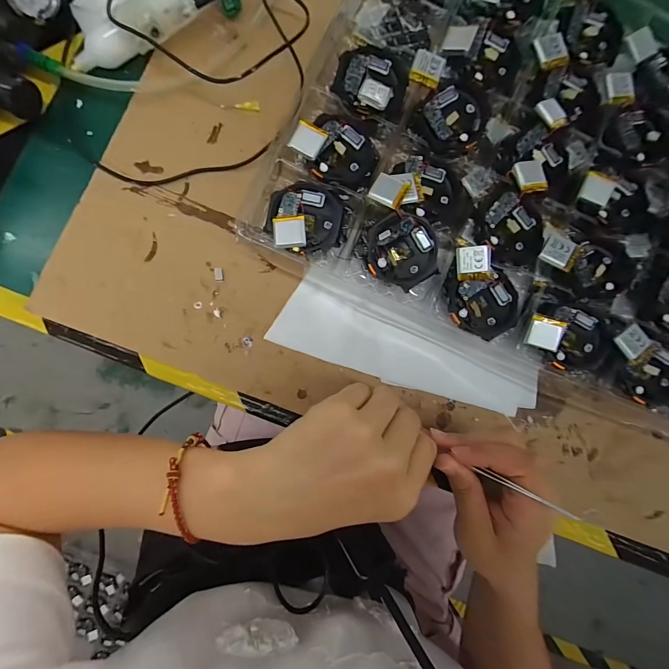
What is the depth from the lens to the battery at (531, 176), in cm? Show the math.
Opposite edges: (511, 173), (544, 173)
Physical size across the line of sight ≈ 2.4 cm
Size in pixels = 544 - 511 = 33 px
Focal length ≈ 350 px
Depth = focal length * physical size / size in pixels = 350 * 2.4 / 33 = 25.5 cm
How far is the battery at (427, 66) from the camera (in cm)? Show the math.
Opposite edges: (433, 52), (421, 84)
Physical size across the line of sight ≈ 2.5 cm
Size in pixels = sqrt((433 - 421)^2 + (84 - 52)^2) = 34 px
Depth = focal length * physical size / size in pixels = 350 * 2.5 / 34 = 25.7 cm
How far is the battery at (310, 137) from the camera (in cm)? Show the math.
Opposite edges: (293, 132), (322, 148)
Physical size across the line of sight ≈ 2.3 cm
Size in pixels = sqrt((322 - 293)^2 + (148 - 132)^2) = 33 px
Depth = focal length * physical size / size in pixels = 350 * 2.3 / 33 = 24.4 cm
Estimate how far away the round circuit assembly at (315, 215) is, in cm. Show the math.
Opposite edges: (266, 219), (344, 219)
Physical size across the line of sight ≈ 5.4 cm
Size in pixels = 344 - 266 = 78 px
Depth = focal length * physical size / size in pixels = 350 * 5.4 / 78 = 24.2 cm
